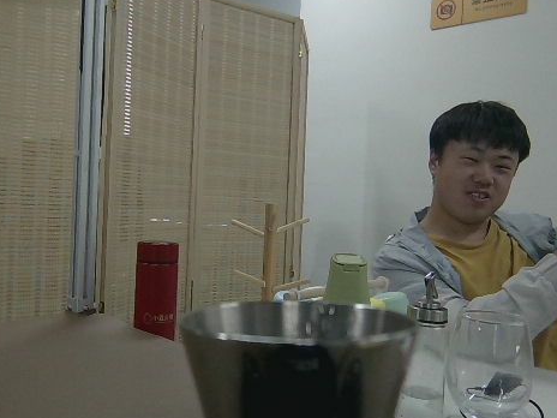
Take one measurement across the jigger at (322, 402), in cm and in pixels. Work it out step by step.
Physical span ≈ 8.4 cm
Endpoints: (201, 402), (395, 402)
Span in pixels = 395 - 201 = 194 px
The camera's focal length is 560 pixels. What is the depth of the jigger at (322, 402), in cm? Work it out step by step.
Depth = focal length * physical span / span in pixels = 560 * 8.4 / 194 = 24.2 cm
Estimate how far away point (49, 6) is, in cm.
133.4
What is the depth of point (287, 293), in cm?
73.2
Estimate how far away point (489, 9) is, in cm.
229.3
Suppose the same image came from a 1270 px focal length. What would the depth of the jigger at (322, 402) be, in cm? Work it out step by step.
Depth = focal length * physical span / span in pixels = 1270 * 8.4 / 194 = 55.0 cm
